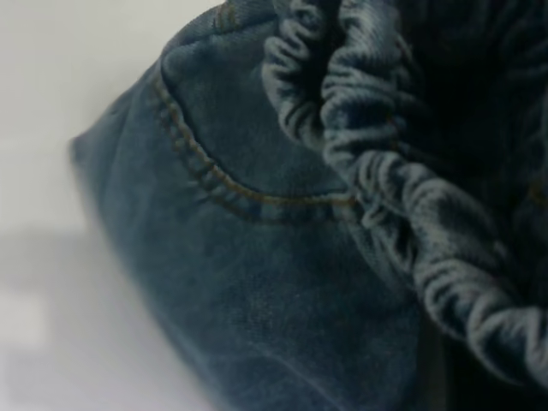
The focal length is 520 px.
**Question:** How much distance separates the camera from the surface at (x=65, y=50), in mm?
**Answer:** 373 millimetres

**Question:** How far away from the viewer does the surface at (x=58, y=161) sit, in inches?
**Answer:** 13.6 inches

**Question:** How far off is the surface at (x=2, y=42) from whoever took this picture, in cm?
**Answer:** 36.1 centimetres

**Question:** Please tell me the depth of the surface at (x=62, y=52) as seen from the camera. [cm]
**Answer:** 37.2 centimetres

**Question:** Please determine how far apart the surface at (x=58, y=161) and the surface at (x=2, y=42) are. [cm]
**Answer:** 9.5 centimetres

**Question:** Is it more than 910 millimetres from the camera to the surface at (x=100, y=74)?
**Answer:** nope

